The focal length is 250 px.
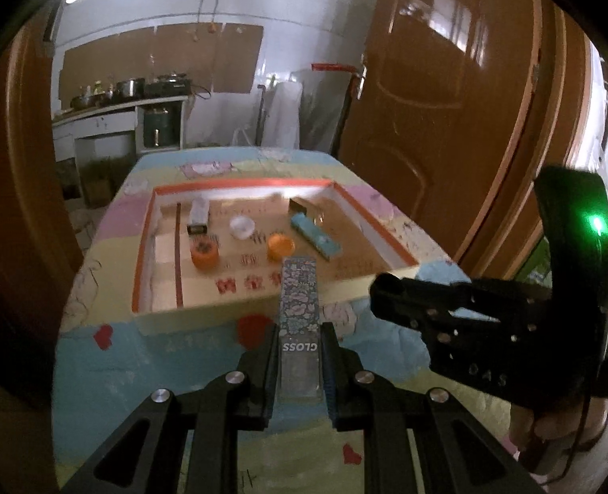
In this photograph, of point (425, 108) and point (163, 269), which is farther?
point (425, 108)

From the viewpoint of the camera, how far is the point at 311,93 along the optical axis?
1.881 meters

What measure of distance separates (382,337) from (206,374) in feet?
0.532

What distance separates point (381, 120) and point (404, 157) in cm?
22.9

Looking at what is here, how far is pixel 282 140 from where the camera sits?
1.452 m

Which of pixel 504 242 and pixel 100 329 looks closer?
pixel 100 329

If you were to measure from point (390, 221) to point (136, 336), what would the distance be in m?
0.419

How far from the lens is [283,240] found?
282mm

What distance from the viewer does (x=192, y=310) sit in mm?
168

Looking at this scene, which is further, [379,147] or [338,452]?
[379,147]

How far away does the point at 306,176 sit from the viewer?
0.518 m

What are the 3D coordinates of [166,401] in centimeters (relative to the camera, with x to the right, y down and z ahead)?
(-4.4, 4.8, 5.7)

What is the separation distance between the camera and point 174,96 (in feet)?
3.834

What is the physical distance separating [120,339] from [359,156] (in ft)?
3.685

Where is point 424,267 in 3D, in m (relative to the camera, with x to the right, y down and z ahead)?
(0.176, 0.028, 0.328)

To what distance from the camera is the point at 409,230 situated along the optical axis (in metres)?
0.416

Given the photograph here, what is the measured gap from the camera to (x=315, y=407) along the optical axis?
15.4 centimetres

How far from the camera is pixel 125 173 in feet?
4.677

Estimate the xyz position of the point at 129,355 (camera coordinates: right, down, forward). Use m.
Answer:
(-0.141, 0.085, 0.147)

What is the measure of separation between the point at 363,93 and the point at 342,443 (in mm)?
1231

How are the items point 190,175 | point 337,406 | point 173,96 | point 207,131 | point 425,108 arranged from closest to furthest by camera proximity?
point 337,406 < point 190,175 < point 425,108 < point 173,96 < point 207,131

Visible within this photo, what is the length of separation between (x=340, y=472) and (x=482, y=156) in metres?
0.716

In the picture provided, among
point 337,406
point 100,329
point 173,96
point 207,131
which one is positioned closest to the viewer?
point 337,406
